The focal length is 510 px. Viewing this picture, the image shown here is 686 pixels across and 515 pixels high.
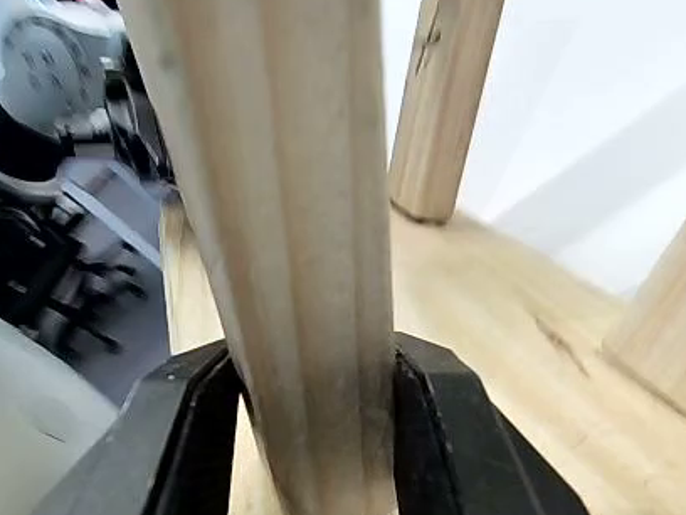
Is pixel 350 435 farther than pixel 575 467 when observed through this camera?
No

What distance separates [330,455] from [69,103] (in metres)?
0.308

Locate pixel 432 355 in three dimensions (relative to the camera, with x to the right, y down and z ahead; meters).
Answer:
(0.014, 0.016, 0.080)

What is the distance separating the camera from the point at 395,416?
0.276 ft

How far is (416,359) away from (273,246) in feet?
0.092

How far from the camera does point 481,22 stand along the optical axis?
211 millimetres

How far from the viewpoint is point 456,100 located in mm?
222

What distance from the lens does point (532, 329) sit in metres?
0.165

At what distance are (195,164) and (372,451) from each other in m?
0.058

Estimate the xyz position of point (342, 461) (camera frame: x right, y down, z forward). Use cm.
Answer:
(0.0, 3.7, 9.0)

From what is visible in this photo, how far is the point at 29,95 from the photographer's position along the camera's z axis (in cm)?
31.0

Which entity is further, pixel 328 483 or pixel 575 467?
pixel 575 467

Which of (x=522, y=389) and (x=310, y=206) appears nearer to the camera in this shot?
(x=310, y=206)

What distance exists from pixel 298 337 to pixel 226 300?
0.012 m

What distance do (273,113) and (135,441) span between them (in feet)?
0.146

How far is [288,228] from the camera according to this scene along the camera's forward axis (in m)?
0.069

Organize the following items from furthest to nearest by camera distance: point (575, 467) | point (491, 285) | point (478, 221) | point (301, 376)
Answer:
1. point (478, 221)
2. point (491, 285)
3. point (575, 467)
4. point (301, 376)

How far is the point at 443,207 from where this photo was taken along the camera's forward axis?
0.245 metres

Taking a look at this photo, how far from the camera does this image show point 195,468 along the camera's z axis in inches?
2.56

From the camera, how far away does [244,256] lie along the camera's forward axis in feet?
0.227

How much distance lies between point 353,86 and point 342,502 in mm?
74

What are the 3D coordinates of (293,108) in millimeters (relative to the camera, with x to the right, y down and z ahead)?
(-6, -18, 64)

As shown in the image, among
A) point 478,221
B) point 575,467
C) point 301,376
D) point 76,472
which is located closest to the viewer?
point 76,472
